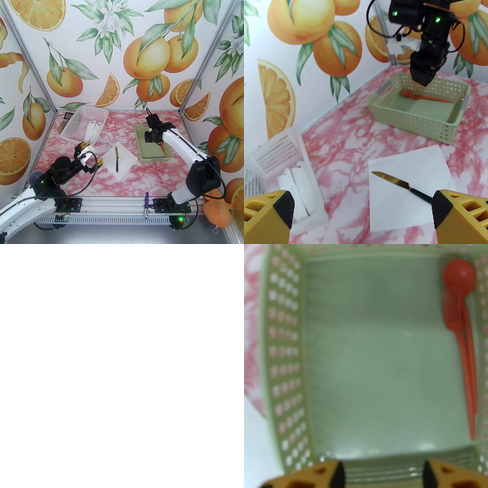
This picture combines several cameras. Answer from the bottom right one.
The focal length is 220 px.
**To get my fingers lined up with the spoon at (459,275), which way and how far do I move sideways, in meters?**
0.076 m to the right

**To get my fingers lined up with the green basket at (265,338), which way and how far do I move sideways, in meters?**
0.092 m to the left

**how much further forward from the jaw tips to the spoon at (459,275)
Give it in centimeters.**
16.5 cm

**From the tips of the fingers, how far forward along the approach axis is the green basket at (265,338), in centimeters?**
8.0 cm

